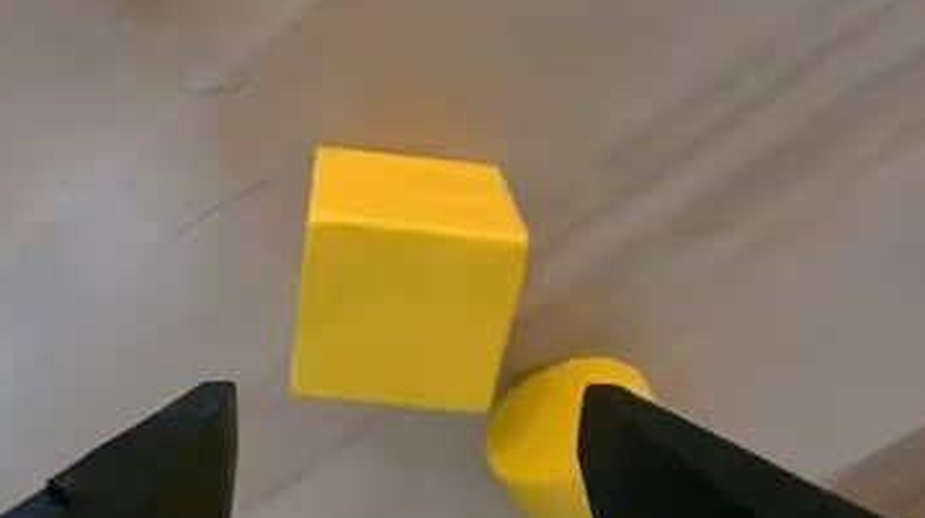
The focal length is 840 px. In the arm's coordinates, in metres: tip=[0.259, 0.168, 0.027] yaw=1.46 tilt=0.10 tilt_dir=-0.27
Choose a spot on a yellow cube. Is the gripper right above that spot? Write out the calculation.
Yellow cube: pixel (408, 284)
Where the gripper would land: (419, 372)
Offset right in the image ≈ -0.002 m
Offset up in the image ≈ 0.014 m
Image right, in the arm's axes = (cos(yaw), sin(yaw)) = (cos(1.46), sin(1.46)) = (0.111, 0.994)
Image up, in the arm's axes = (-sin(yaw), cos(yaw)) = (-0.994, 0.111)
Move = offset right · image right + offset up · image up = -0.002 · (0.111, 0.994) + 0.014 · (-0.994, 0.111) = (-0.014, 0.000) m
Target = tip + move = (0.259, 0.168) + (-0.014, 0.000) = (0.245, 0.168) m
Distance to move = √((-0.014)² + 0.000²) = 0.014 m
Lined up (within 0.02 m)? 0.014 < 0.02, so yes
